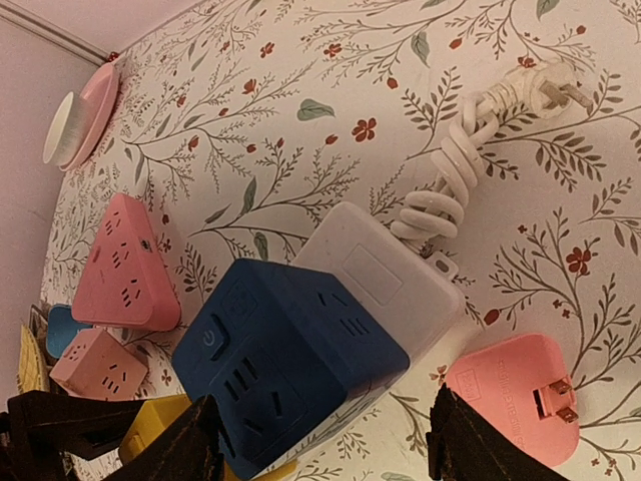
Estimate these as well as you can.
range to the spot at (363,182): 195mm
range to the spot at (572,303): 127mm
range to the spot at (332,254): 162mm
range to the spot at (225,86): 285mm
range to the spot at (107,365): 231mm
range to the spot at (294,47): 250mm
